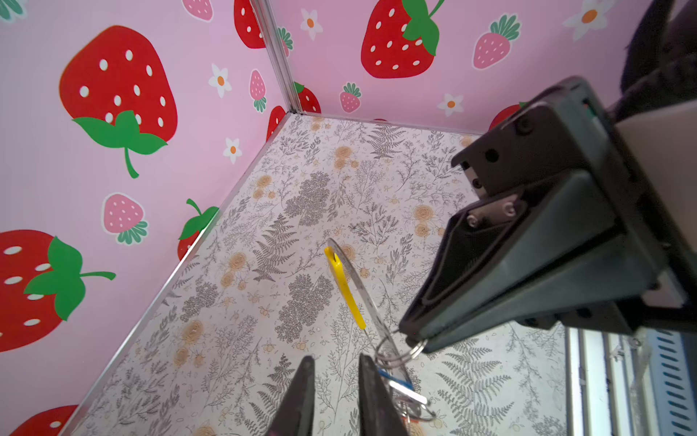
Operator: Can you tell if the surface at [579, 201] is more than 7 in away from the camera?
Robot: No.
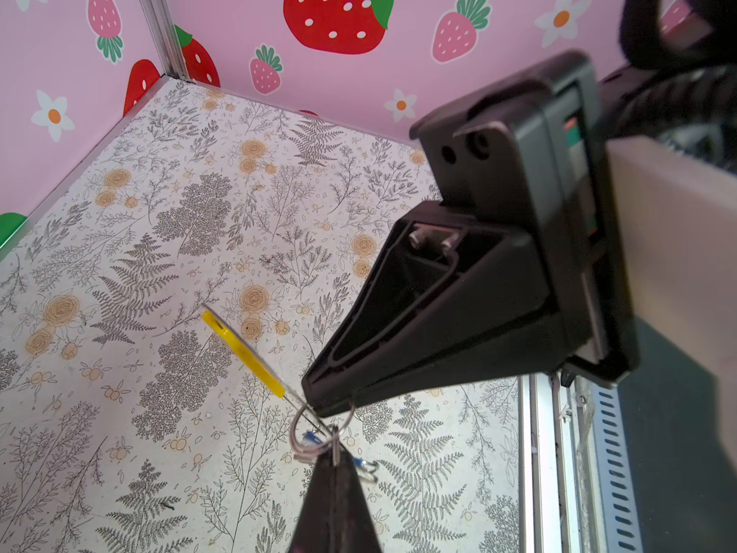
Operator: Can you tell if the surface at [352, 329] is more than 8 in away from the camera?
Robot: No.
